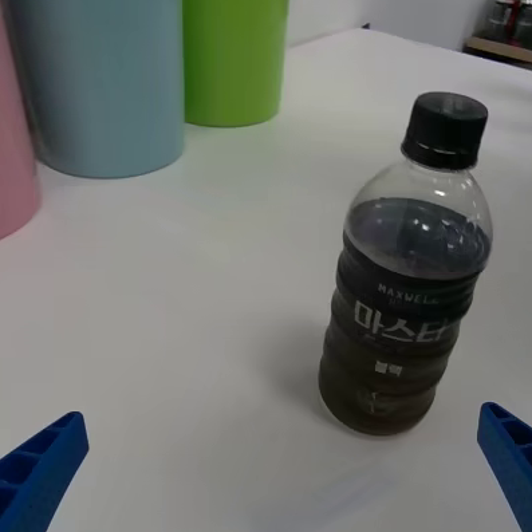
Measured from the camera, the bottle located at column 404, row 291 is 23.1 cm away.
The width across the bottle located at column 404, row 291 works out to 6.3 cm.
